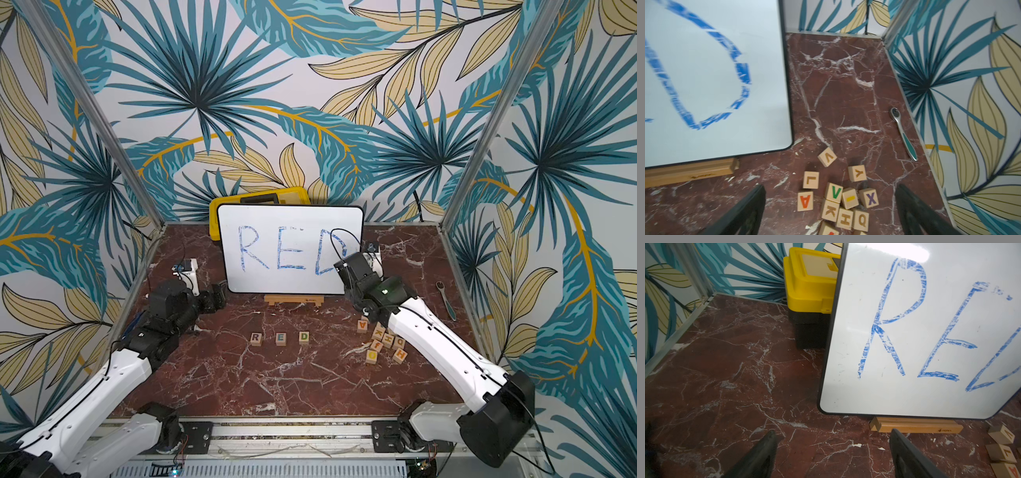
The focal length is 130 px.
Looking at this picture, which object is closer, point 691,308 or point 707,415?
point 707,415

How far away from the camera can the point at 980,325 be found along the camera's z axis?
0.197 meters

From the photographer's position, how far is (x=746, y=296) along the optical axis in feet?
1.549

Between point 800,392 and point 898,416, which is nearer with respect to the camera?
point 898,416

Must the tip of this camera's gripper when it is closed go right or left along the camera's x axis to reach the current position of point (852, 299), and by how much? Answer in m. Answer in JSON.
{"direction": "right", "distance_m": 0.023}

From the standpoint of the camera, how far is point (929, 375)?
0.229 meters

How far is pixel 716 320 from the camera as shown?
36.5cm

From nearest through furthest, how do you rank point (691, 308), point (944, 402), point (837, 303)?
1. point (837, 303)
2. point (944, 402)
3. point (691, 308)

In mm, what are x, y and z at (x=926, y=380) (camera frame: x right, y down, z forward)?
(166, 35, 234)

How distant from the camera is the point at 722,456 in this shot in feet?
0.711

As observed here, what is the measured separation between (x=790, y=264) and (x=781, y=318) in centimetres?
18.0

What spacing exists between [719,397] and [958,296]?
0.430 metres

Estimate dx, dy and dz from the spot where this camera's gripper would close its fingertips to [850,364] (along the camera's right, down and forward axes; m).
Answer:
(0.026, -0.044, 0.105)

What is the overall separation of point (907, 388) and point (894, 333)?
0.353 feet

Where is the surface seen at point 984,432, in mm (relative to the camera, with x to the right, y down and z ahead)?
(412, 185, 355)

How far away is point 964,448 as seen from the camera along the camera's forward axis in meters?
0.317

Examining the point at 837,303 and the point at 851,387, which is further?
the point at 851,387

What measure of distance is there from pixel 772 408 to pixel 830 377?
154 mm

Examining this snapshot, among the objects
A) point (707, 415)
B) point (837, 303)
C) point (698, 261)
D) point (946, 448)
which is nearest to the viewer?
point (837, 303)

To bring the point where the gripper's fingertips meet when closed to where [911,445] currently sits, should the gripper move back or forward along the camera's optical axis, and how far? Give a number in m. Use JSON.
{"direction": "back", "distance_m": 0.020}

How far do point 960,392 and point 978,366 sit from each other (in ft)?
0.184

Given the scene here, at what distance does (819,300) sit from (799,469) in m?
0.287

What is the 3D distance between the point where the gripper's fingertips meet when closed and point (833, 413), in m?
0.153

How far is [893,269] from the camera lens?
0.493 feet

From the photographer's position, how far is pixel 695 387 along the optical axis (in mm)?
263

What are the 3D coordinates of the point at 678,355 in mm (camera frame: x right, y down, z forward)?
(-341, -9, 290)

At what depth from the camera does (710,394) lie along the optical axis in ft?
0.859
